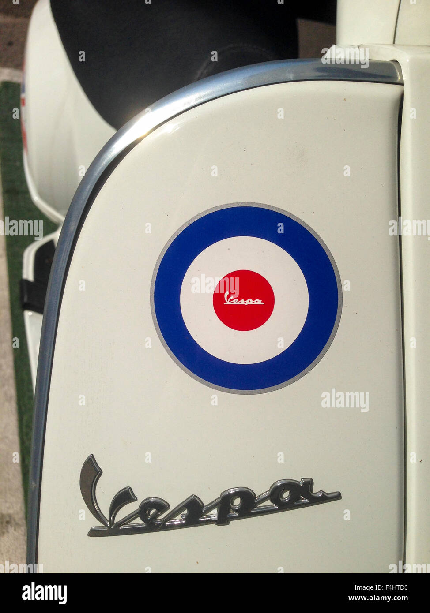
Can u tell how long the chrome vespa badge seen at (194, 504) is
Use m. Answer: 0.132 m
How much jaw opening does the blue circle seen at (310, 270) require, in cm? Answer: 9.6 cm
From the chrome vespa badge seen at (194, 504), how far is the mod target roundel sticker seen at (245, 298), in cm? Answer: 11.1 cm
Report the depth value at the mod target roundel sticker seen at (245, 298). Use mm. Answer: 336 mm
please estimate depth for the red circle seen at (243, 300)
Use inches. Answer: 13.2 in
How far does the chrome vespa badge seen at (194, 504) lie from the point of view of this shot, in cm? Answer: 34.2 cm
